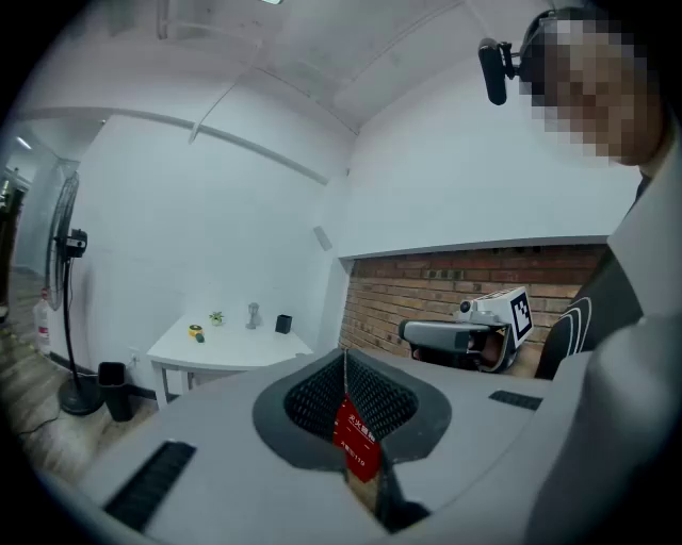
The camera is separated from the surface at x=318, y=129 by 130 cm.
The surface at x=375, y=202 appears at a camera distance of 111 cm.
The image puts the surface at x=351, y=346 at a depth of 117 cm.
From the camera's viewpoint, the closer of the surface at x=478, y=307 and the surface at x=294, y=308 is the surface at x=478, y=307.
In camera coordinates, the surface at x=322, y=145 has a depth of 134 cm.
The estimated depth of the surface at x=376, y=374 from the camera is 7 cm.
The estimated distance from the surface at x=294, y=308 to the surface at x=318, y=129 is 175 cm.
